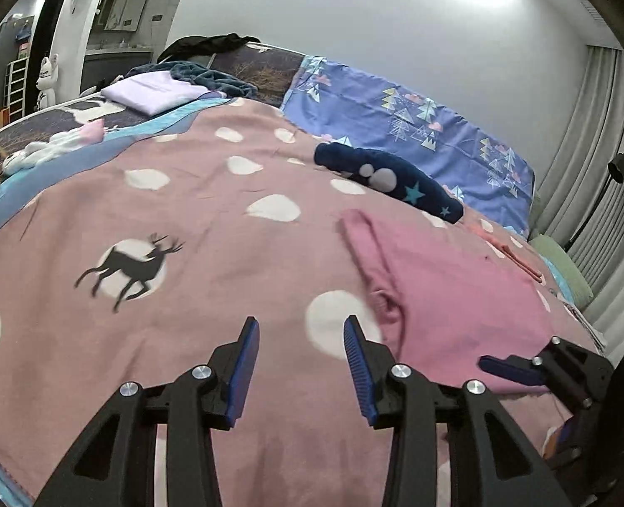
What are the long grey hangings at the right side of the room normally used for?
Covering a window
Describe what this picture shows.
Black gripper fingers are in front of a bed with a pink spotted cover, on which several folded cloths lie, with a blue tree-patterned fabric at the back and grey curtains on the right.
Camera distance of the spotted blanket at pixel x=189, y=220?
26.7 cm.
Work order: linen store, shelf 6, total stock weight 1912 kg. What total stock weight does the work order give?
The work order gives a total stock weight of 1912 kg.
Judging from the image, how far is the spotted blanket at pixel x=189, y=220 from the point at x=168, y=351?
16.3 cm.
Check whether the point at x=333, y=153 lies at a greater depth than the point at x=93, y=267. Return a boolean.
True
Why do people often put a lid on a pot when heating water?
A lid keeps the heat in, so the water boils sooner.
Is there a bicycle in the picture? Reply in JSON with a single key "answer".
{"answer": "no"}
Looking at this photo, is the point at pixel x=444, y=288 or the point at x=419, y=241 farther from where the picture was taken?
The point at x=419, y=241.
